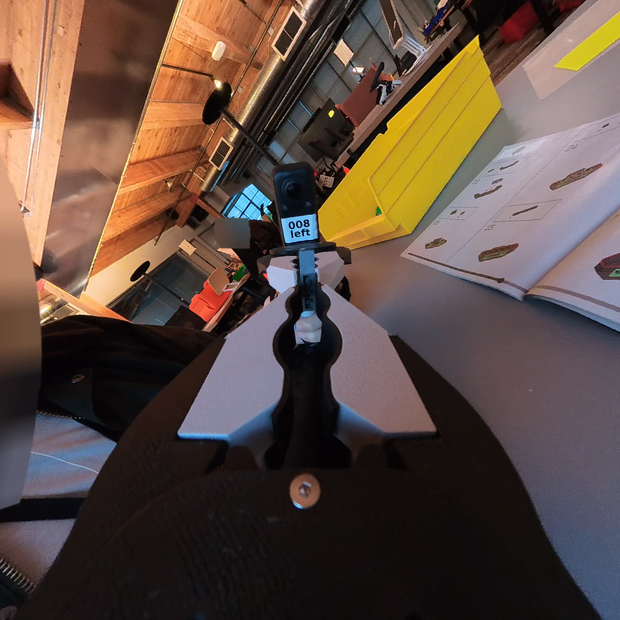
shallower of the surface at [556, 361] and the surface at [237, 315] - the surface at [556, 361]
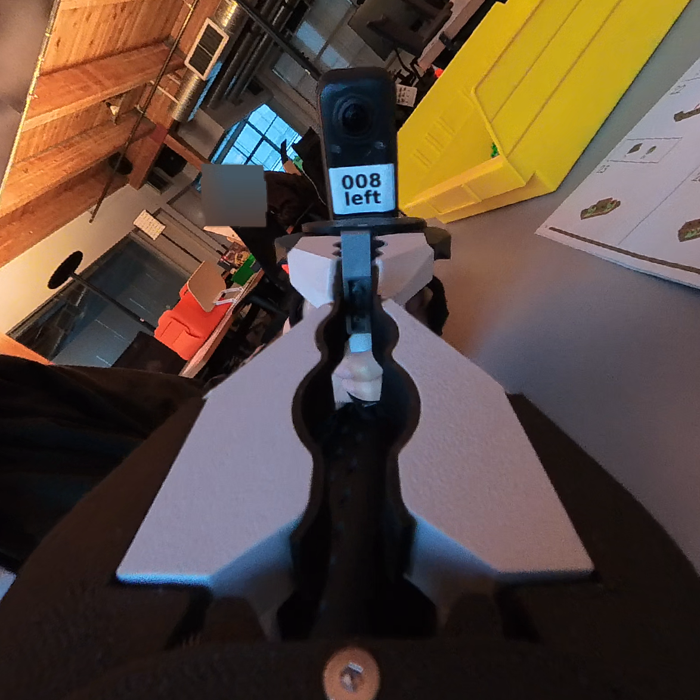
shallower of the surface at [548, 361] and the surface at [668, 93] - the surface at [548, 361]
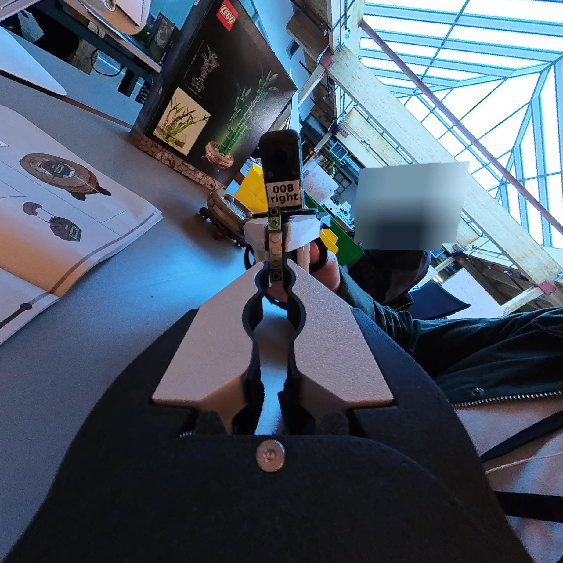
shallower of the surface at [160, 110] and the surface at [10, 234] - the surface at [10, 234]
